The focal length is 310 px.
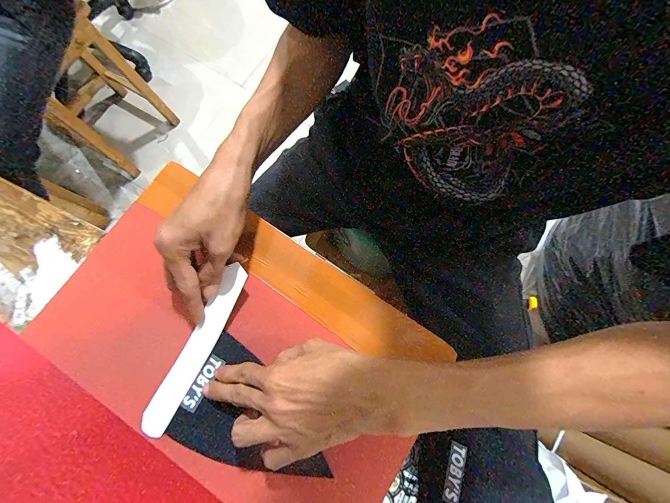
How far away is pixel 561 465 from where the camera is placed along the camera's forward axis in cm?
45.8

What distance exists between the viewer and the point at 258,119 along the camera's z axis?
0.951 ft

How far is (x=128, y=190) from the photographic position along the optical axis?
1.309m

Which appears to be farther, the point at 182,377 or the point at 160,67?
the point at 160,67

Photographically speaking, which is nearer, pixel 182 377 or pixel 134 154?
pixel 182 377

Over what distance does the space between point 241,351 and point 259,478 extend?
11.8cm

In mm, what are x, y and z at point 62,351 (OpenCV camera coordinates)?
(-272, 100, 313)

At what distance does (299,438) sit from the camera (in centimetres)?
23.9

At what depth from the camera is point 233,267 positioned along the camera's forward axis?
30.5cm

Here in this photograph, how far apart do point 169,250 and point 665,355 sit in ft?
1.169

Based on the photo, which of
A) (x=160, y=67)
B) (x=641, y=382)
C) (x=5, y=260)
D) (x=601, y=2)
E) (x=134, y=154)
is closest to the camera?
(x=641, y=382)

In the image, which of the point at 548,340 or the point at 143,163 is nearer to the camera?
the point at 548,340

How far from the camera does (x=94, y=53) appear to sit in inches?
49.02

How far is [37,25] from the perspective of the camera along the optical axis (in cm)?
75.4

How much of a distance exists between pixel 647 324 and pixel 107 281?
470 mm

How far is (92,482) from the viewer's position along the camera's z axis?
1.771 feet

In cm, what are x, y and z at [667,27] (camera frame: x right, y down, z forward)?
(24.7, -16.6, 23.4)

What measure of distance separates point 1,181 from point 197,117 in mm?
965

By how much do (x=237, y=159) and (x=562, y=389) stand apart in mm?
294

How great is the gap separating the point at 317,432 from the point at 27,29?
3.562ft

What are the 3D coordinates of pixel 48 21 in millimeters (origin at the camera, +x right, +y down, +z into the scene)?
(-709, -568, 778)

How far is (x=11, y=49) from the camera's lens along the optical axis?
0.721 metres

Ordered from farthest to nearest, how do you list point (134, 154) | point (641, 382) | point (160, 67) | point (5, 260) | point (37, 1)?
point (160, 67)
point (134, 154)
point (37, 1)
point (5, 260)
point (641, 382)
